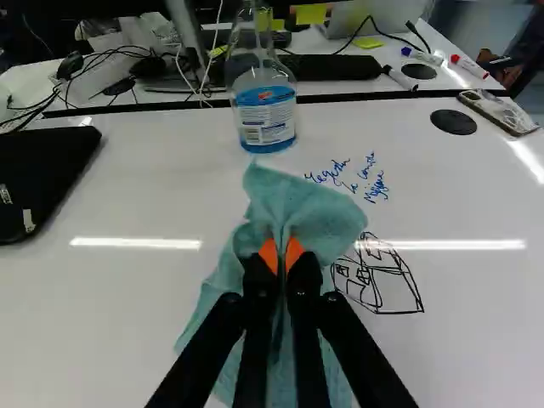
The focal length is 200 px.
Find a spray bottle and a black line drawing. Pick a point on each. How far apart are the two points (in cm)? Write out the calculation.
Spray bottle: at (264, 119), depth: about 33.7 cm
Black line drawing: at (387, 290), depth: about 25.0 cm
Difference in the image plane: about 29.6 cm
Depth difference = 33.7 - 25.0 = 8.7 cm
Distance = sqrt(difference in the image plane^2 + depth difference^2) = sqrt(29.6^2 + 8.7^2) = 30.9 cm
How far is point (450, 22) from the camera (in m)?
1.449
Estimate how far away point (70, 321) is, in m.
0.243
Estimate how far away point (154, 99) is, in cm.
51.8
